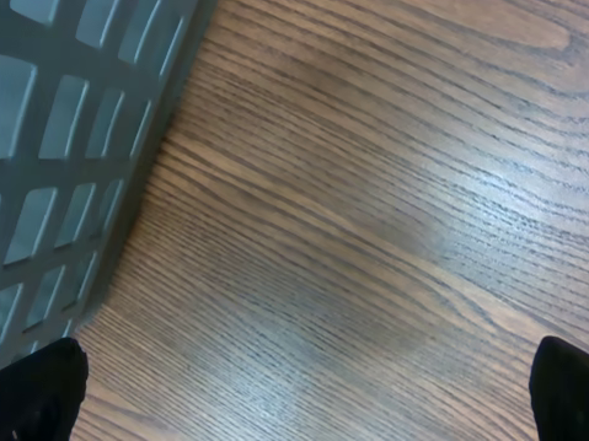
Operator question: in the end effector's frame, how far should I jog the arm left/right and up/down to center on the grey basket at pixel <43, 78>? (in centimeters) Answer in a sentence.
The gripper should go 7.8 cm to the left and 5.8 cm up.
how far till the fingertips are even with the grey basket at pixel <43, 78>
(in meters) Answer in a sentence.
The fingertips would draw even with the grey basket at pixel <43, 78> after a forward move of 0.058 m.
